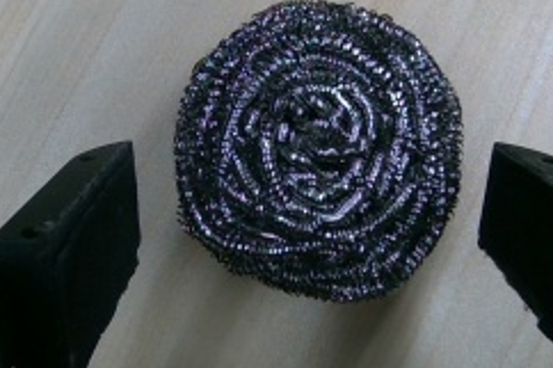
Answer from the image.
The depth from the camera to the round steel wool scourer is 8.7 cm.
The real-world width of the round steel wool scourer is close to 5.2 cm.
